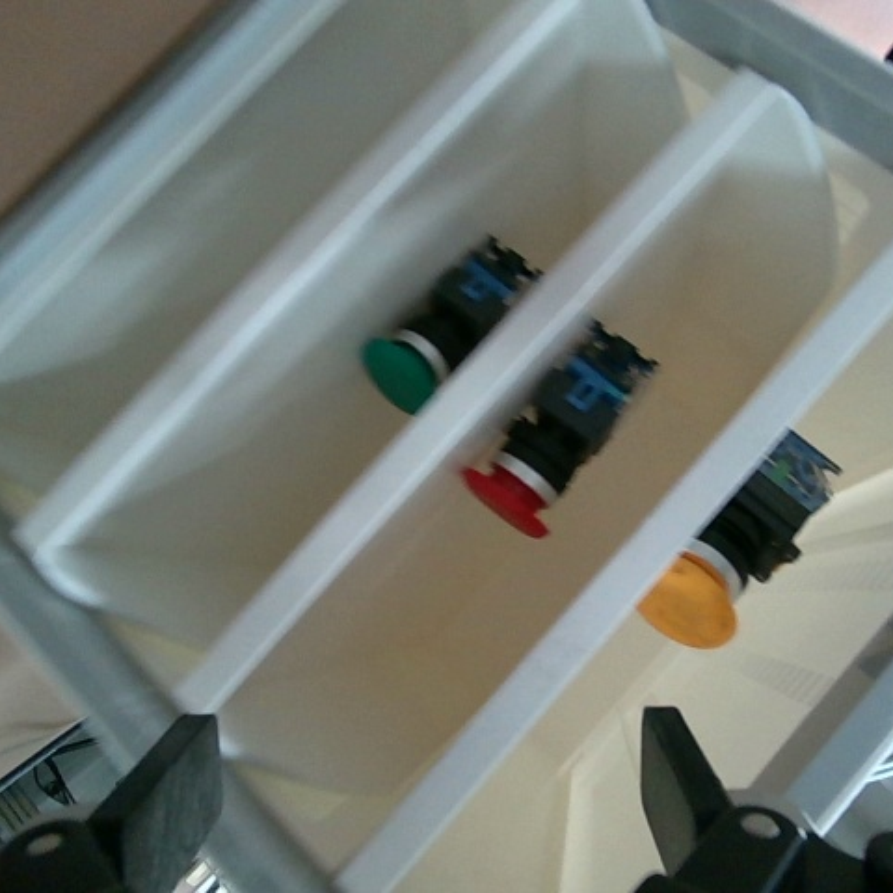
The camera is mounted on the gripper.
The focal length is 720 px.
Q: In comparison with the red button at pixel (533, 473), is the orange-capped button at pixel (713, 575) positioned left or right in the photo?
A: right
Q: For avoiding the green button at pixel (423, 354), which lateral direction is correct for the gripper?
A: right
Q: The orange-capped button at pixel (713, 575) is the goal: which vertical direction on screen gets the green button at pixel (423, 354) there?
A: down
